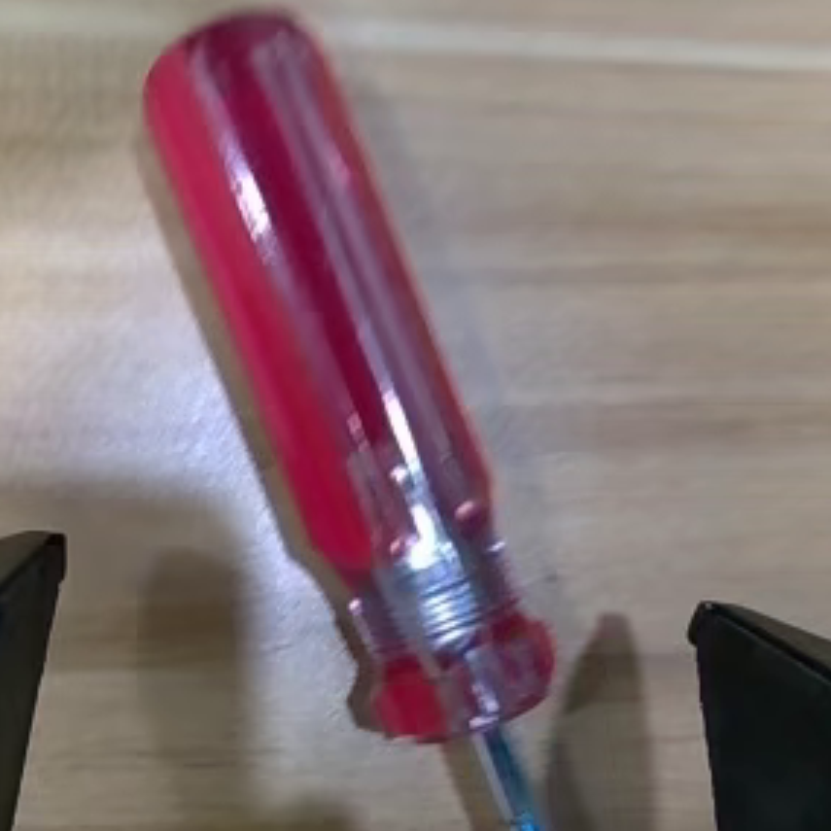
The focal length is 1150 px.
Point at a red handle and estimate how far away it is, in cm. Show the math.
Position in the image: (249, 115)
Edge pixels: (210, 23), (484, 727)
Size in the image = √((484 - 210)² + (727 - 23)²) = 755 px
Actual size ≈ 8.3 cm
Depth = focal length × actual size / size in the image = 1150 × 8.3 / 755 = 12.6 cm
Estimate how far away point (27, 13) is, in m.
0.14
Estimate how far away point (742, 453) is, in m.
0.14
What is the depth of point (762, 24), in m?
0.15
